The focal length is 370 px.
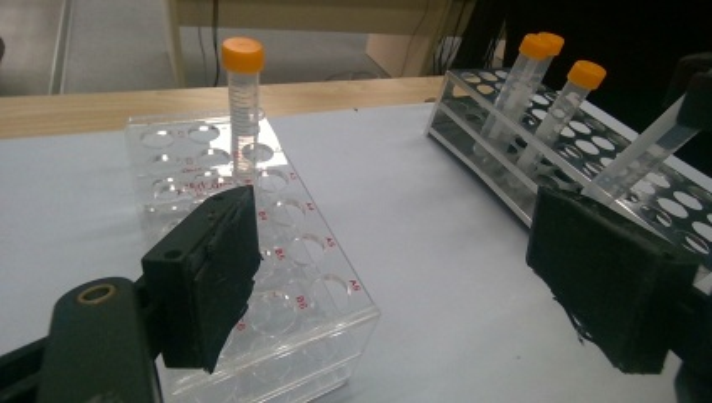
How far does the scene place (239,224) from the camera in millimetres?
81

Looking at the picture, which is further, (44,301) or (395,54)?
(395,54)

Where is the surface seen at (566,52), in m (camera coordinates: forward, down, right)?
(1.163, -0.478, 0.678)

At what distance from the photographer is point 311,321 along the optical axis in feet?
0.454

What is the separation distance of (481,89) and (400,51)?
169.6 cm

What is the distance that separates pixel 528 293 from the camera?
0.862ft

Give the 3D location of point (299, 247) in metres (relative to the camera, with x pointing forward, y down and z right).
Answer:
(0.164, 0.021, -0.025)

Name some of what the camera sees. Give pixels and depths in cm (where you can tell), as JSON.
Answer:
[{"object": "held tube", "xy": [647, 146], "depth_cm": 17.4}, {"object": "clear plastic rack", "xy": [277, 277]}]

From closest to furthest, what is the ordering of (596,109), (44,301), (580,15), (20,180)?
(44,301), (20,180), (596,109), (580,15)

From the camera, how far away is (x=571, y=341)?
240mm

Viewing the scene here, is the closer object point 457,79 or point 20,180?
point 20,180

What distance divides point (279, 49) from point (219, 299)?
227.4 centimetres

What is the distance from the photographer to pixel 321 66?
2061 millimetres

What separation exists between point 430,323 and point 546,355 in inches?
3.00

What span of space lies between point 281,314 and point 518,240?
22.9 centimetres

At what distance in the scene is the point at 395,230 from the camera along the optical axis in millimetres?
281

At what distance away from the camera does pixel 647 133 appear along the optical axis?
0.173m

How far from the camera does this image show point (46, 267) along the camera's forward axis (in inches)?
8.07
